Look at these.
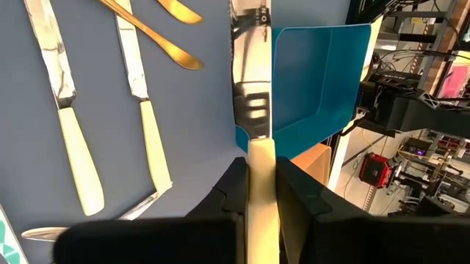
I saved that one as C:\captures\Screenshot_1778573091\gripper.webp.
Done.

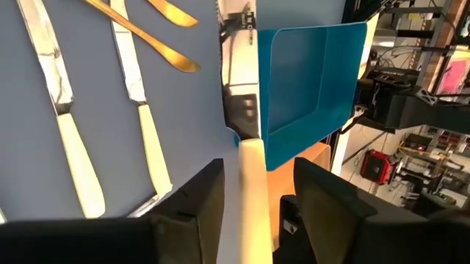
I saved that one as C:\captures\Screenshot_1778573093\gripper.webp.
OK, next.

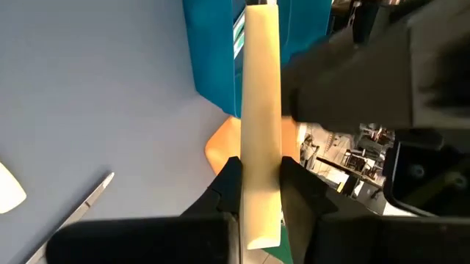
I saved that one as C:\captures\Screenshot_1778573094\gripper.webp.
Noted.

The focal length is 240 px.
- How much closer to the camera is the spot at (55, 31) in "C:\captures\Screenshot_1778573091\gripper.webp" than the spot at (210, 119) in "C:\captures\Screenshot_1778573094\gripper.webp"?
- 0.165 m
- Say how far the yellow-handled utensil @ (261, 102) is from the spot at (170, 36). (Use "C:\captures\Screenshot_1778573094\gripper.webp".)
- 0.184 m
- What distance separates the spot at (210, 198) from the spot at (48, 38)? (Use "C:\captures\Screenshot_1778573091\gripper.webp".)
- 0.194 m
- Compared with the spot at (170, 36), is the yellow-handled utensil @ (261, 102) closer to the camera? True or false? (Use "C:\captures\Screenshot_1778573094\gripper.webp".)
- true
